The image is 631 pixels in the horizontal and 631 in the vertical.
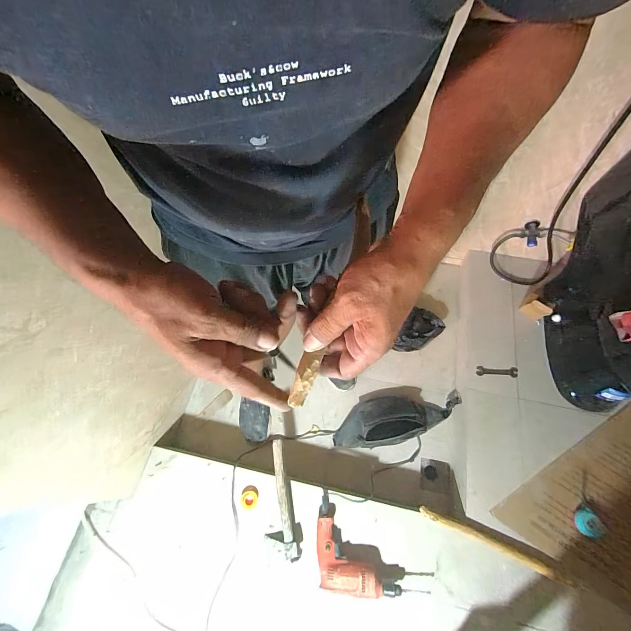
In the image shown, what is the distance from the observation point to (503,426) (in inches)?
40.10

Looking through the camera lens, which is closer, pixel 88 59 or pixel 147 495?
pixel 88 59

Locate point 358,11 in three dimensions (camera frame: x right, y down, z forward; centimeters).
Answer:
(2.2, -15.6, 15.8)

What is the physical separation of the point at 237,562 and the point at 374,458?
0.511m

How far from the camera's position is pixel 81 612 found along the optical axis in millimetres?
818

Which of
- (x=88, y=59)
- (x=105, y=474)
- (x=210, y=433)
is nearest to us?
(x=88, y=59)

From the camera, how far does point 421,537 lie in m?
0.894

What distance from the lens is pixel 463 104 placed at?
273mm

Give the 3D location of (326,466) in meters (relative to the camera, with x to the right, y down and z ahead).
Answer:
(0.036, 0.514, 1.052)

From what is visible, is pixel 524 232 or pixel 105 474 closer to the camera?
pixel 105 474

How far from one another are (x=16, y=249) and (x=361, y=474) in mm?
1043

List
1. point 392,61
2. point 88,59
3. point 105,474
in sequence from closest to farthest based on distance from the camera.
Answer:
point 88,59
point 392,61
point 105,474

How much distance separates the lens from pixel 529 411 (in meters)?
1.031

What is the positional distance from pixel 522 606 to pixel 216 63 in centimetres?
127.4

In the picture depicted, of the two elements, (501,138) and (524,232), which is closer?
(501,138)

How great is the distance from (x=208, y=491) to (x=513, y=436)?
983 millimetres

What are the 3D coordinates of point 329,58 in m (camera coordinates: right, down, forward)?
(0.008, -0.150, 0.181)

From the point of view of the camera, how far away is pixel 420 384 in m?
1.186

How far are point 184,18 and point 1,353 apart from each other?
620 mm

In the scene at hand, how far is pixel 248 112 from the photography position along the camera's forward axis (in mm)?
207

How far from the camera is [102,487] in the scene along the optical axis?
809mm

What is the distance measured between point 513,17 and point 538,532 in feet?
3.887

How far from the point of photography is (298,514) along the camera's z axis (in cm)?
91.0
